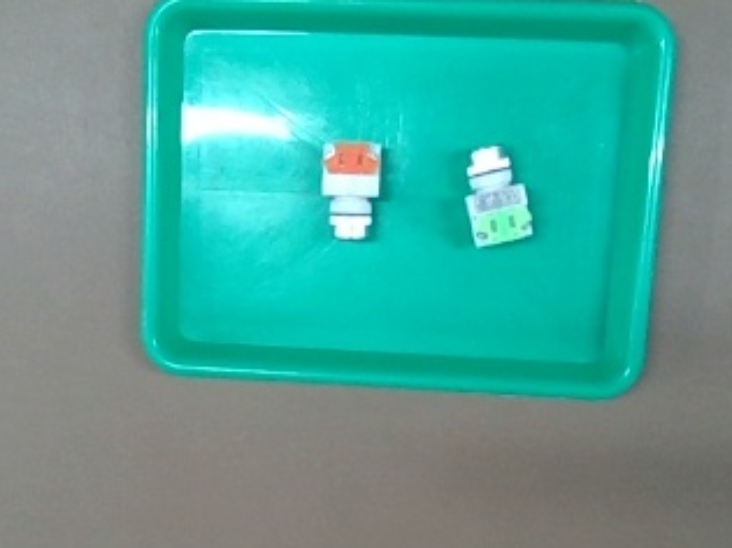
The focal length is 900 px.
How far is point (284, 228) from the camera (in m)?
0.619
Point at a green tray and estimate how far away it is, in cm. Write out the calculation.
Pixel: (259, 75)
Edge pixels: (145, 187), (658, 201)
Size in pixels = √((658 - 145)² + (201 - 187)²) = 513 px
Physical size ≈ 33.7 cm
Depth = focal length · physical size / size in pixels = 900 · 33.7 / 513 = 59.1 cm
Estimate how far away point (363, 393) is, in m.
0.635
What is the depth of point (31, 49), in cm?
61.0
